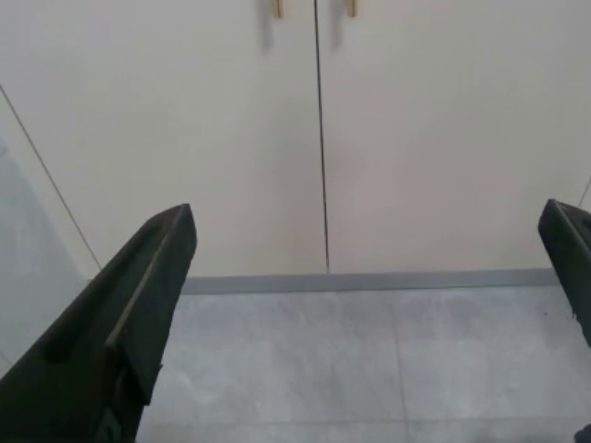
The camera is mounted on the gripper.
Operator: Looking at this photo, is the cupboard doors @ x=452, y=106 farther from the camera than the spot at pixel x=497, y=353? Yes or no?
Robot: No
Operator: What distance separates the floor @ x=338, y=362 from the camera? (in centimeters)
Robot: 87.7cm or so.
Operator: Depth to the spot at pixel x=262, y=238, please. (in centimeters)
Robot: 82.2cm or so.
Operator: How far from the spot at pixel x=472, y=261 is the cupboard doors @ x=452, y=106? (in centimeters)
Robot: The distance is about 34.6cm.
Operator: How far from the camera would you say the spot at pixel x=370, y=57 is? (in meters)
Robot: Somewhere near 0.589m.
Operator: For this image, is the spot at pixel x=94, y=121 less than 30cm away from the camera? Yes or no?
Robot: No
